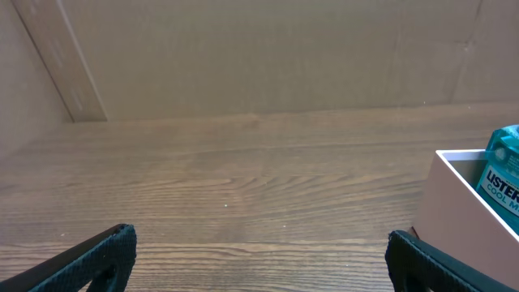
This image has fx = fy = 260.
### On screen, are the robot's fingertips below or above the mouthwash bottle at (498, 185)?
The robot's fingertips appear below the mouthwash bottle at (498, 185) in the picture.

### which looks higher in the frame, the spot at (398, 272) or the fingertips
The fingertips are higher in the frame.

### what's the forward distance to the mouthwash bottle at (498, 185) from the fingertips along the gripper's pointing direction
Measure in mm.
Estimated 115 millimetres.

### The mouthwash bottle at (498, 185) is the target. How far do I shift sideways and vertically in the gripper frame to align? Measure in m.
Move 0.204 metres to the right and 0.056 metres down.

